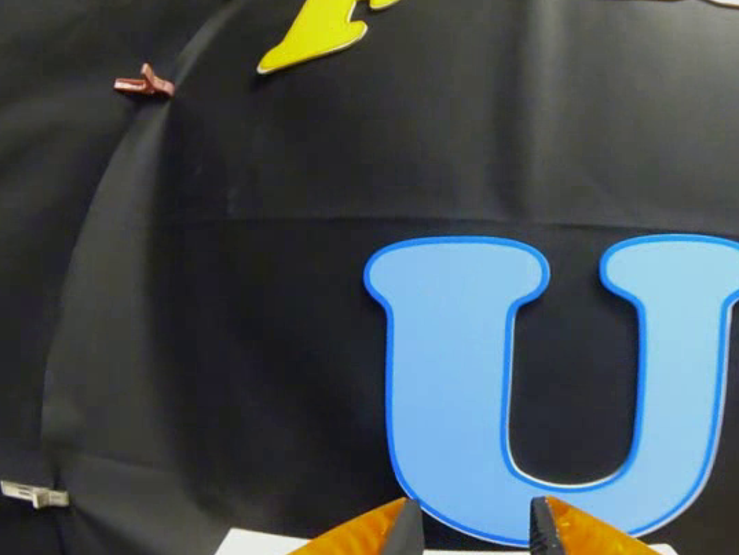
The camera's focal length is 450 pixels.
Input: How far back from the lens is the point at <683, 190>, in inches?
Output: 11.0 in
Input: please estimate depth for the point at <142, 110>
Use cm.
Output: 66.6 cm
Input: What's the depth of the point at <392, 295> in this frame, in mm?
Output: 383 mm
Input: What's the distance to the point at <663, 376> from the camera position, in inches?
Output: 10.3 in
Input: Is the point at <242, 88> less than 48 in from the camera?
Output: yes
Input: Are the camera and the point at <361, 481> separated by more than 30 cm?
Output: yes
